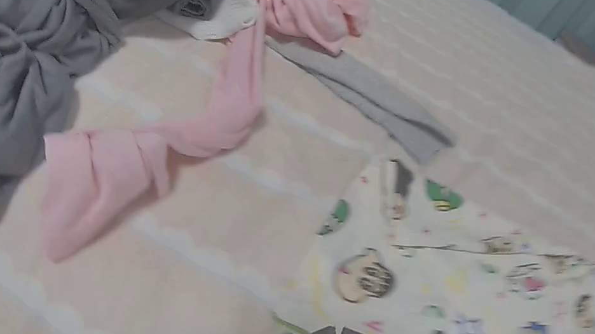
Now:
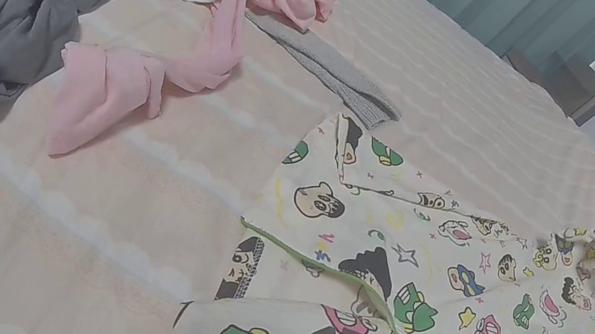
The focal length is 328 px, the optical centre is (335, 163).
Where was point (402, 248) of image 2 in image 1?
[465, 318]
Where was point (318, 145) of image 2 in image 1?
[362, 200]
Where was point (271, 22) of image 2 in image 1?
[298, 49]
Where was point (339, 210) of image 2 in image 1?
[388, 285]
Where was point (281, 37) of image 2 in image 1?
[310, 66]
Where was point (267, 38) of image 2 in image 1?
[295, 69]
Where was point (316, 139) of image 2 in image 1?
[359, 192]
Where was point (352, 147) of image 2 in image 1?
[402, 197]
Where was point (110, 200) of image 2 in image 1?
[121, 307]
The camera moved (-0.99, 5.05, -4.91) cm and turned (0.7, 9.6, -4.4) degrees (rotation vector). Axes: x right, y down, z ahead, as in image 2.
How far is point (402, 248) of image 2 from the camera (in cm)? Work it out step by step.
Match in image 1: (465, 318)
Lens distortion: too large to triangulate
Depth ≈ 28.4 cm
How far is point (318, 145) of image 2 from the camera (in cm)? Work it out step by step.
Match in image 1: (362, 200)
Lens distortion: small
Corrected for the turn = (362, 200) rotated by (-0.7, -9.6, 4.4) degrees = (304, 204)
Shift in y = 204 - 145 = 59 px
Pixels from centre = 204 - 163 = 41 px
Depth = (focal length × move down - pixels from centre × move ahead) / shift = (328 × 5.05 - 41 × (-4.91)) / 59 = (1656.4 - (-201.31)) / 59 = 1857.71 / 59 = 31.5 cm
